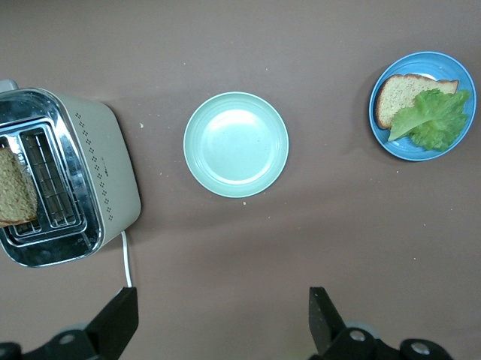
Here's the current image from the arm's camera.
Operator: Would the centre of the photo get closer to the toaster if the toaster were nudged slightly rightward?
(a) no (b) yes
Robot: b
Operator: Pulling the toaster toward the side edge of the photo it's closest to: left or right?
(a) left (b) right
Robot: a
